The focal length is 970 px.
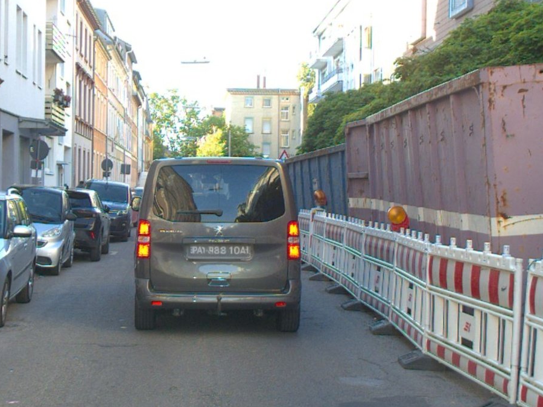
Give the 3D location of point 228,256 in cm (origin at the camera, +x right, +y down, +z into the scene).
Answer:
(-44, 53, 1016)

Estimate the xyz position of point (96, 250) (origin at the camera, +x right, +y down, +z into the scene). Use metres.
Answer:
(-3.82, 0.98, 21.15)

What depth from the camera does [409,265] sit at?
10.6m

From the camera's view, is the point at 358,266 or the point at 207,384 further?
the point at 358,266

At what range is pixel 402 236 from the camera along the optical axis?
11.2 m

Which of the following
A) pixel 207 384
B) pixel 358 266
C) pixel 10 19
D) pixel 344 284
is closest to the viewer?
pixel 207 384

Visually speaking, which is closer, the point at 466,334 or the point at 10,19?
the point at 466,334

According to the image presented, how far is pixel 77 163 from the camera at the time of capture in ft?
164

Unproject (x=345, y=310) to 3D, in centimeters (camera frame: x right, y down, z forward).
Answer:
(97, 137, 1325)

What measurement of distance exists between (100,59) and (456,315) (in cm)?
5612

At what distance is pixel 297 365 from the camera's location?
8811 mm

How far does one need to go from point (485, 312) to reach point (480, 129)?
1746 mm

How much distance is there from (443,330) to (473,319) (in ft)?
2.50

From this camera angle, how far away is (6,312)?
11.0m

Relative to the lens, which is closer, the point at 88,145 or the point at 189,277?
the point at 189,277

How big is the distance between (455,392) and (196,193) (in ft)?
11.5

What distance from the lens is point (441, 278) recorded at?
8897 mm

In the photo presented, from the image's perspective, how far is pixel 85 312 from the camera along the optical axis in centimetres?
1245

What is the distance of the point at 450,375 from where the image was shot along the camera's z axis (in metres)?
8.73

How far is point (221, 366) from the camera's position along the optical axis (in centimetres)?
864

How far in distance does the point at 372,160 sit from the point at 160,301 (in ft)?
19.9

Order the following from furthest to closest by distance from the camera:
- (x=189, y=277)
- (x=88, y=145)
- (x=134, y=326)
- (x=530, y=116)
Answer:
(x=88, y=145) > (x=134, y=326) > (x=189, y=277) > (x=530, y=116)

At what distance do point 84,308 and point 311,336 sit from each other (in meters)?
3.58
